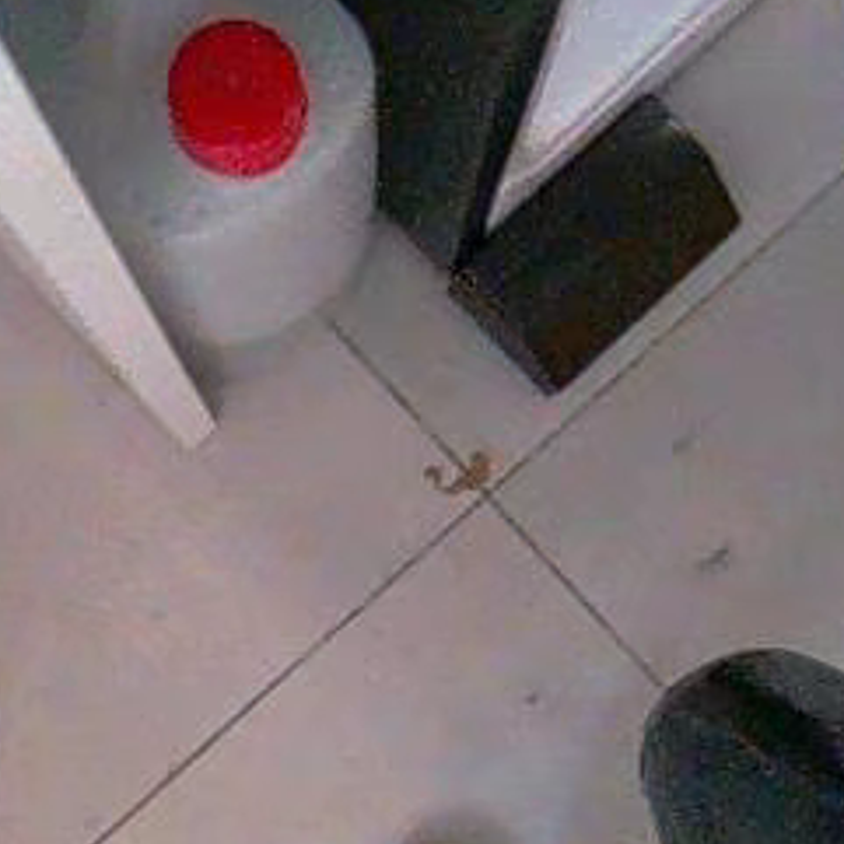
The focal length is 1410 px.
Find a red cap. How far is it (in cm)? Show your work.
Pixel: (225, 124)
Endpoints: (239, 19), (239, 176)
Size in pixels = 176 − 19 = 157 px
Real size ≈ 4.8 cm
Distance from the camera = focal length × real size / size in pixels = 1410 × 4.8 / 157 = 43.1 cm
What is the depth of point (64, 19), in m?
0.457
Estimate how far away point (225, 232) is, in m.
0.484
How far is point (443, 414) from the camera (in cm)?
65.5
